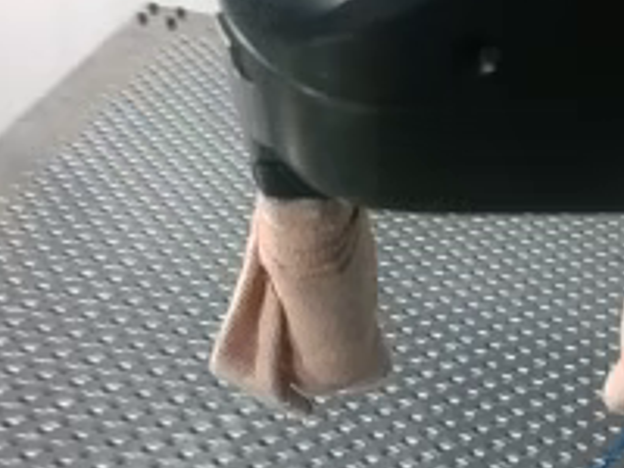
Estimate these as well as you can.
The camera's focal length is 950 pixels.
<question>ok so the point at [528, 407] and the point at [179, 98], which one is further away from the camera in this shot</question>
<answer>point at [179, 98]</answer>
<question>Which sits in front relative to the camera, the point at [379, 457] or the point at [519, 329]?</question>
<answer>point at [379, 457]</answer>
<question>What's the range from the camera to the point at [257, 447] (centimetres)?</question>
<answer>53.9</answer>
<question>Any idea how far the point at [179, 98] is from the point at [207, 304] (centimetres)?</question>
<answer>30.6</answer>
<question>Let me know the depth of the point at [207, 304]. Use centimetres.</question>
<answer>64.8</answer>
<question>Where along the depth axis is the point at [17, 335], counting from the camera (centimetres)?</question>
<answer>61.9</answer>
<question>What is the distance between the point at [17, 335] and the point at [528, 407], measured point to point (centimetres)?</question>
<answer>32.0</answer>
